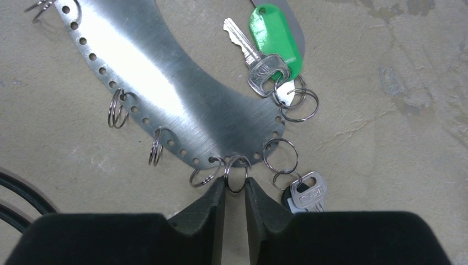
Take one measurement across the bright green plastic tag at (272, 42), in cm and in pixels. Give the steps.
Actual size ~ 2.3 cm
Endpoints: (258, 49), (292, 35)
Size in pixels = sqrt((292 - 258)**2 + (49 - 35)**2) = 37 px
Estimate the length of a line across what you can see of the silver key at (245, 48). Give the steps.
Actual size ~ 4.3 cm
Endpoints: (224, 23), (270, 77)
Size in pixels = sqrt((270 - 224)**2 + (77 - 23)**2) = 71 px
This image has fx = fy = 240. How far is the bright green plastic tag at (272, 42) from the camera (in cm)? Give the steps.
Depth = focal length * actual size / size in pixels = 240 * 2.3 / 37 = 14.9 cm
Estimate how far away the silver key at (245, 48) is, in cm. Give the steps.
Depth = focal length * actual size / size in pixels = 240 * 4.3 / 71 = 14.5 cm
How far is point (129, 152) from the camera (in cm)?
14.6
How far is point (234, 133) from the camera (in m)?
0.152
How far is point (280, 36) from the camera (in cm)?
14.7
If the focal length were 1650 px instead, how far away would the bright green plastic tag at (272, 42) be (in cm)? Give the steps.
Depth = focal length * actual size / size in pixels = 1650 * 2.3 / 37 = 102.6 cm
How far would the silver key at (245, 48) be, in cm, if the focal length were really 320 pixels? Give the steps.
Depth = focal length * actual size / size in pixels = 320 * 4.3 / 71 = 19.4 cm
